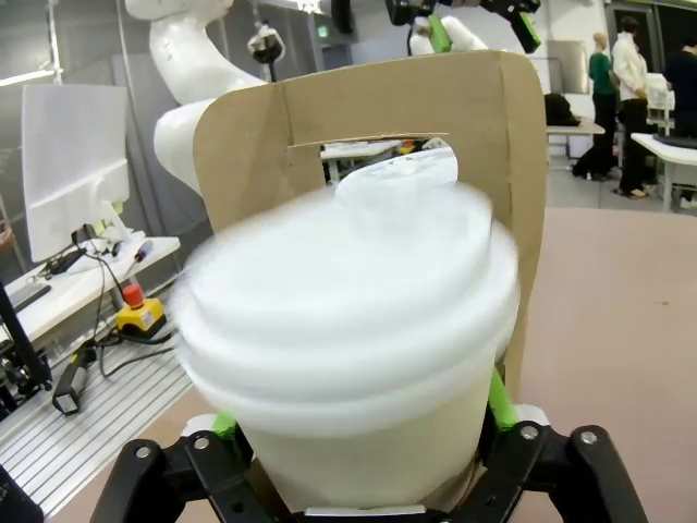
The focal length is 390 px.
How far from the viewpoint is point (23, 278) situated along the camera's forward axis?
923 mm

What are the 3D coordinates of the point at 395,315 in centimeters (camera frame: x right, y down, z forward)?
(0.8, 0.7, 6.4)

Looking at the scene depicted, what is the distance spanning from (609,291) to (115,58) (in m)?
3.939

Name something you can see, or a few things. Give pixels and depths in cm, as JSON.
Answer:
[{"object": "white lidded paper cup", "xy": [343, 361], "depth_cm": 6.3}]

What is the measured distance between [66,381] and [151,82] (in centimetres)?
350.8

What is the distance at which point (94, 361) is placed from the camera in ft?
2.196

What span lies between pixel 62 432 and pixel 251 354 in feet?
2.110

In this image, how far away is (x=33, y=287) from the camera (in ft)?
2.622

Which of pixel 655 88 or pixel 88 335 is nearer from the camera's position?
pixel 88 335

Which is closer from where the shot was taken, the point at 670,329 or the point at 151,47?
the point at 670,329

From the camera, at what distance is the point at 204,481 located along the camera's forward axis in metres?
0.081

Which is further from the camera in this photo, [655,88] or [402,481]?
[655,88]

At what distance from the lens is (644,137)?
1.292 m

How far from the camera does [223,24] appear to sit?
11.411 feet

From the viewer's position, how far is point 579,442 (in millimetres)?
82

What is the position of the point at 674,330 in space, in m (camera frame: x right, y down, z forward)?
(0.307, 0.058, 0.280)

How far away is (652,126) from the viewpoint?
3277 mm

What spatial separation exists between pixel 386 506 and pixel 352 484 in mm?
12
